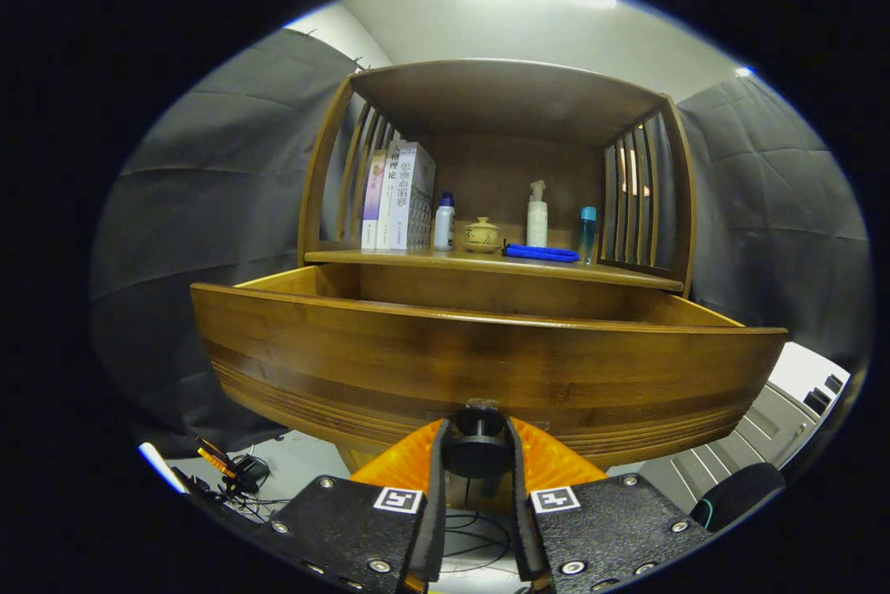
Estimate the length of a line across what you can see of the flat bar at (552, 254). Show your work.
Real size ≈ 14.5 cm
Endpoints: (503, 249), (580, 257)
Apparent size = √((580 - 503)² + (257 - 249)²) = 77 px
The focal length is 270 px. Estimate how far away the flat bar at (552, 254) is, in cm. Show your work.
Depth = focal length · real size / apparent size = 270 · 14.5 / 77 = 50.8 cm
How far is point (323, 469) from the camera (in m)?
0.602
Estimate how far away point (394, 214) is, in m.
0.455
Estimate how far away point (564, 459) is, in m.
0.093
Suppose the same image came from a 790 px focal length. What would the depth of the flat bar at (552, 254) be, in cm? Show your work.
Depth = focal length · real size / apparent size = 790 · 14.5 / 77 = 148.8 cm
